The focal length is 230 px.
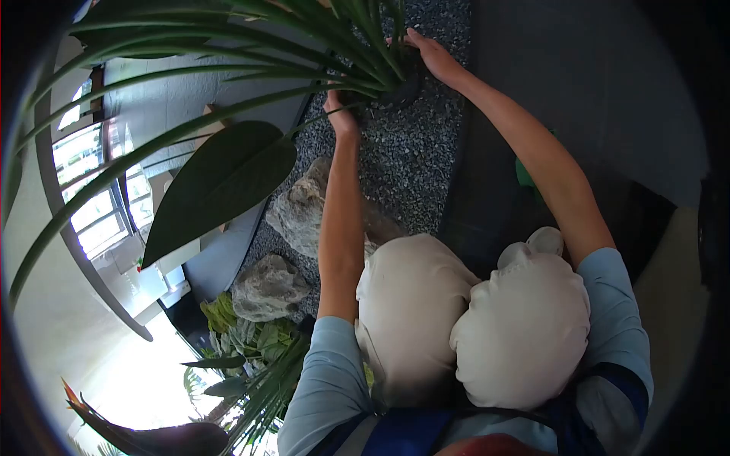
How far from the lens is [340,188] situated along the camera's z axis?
394mm

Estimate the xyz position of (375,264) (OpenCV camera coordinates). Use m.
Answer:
(0.015, 0.032, 0.228)

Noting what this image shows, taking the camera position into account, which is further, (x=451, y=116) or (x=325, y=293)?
(x=451, y=116)

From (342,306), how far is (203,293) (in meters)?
1.789

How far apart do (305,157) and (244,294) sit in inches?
20.50

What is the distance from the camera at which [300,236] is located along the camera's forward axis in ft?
1.782

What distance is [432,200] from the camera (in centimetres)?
48.8

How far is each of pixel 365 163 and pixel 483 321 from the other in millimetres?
434

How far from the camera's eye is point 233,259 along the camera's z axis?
3.231 feet

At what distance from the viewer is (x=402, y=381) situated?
0.742 feet

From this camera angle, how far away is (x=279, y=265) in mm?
685

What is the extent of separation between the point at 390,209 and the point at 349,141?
0.183m

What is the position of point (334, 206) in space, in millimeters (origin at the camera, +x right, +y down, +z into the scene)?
(-42, -42, 383)

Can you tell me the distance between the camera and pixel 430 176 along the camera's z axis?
468mm

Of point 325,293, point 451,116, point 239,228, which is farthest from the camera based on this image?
point 239,228

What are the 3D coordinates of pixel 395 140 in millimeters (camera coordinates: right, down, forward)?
(72, -190, 453)

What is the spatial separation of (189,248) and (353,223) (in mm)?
1161

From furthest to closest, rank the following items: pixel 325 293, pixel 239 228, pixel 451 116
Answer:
pixel 239 228
pixel 451 116
pixel 325 293

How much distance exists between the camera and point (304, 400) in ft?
0.653

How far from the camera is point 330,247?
13.89 inches

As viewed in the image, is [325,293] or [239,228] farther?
[239,228]

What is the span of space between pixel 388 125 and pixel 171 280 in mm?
1964
